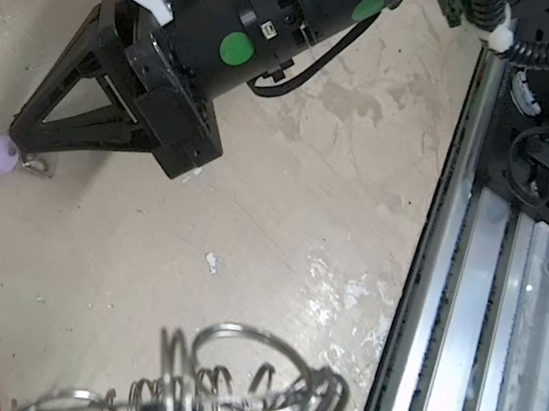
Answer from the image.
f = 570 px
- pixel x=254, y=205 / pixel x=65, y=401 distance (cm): 14.6
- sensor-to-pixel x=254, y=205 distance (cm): 35.6
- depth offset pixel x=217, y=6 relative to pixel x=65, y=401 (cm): -5.5
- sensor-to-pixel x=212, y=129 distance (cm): 25.8
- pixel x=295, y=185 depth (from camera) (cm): 37.3
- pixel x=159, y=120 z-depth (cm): 24.6
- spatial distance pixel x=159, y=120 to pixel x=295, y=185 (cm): 14.3
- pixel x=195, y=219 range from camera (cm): 33.7
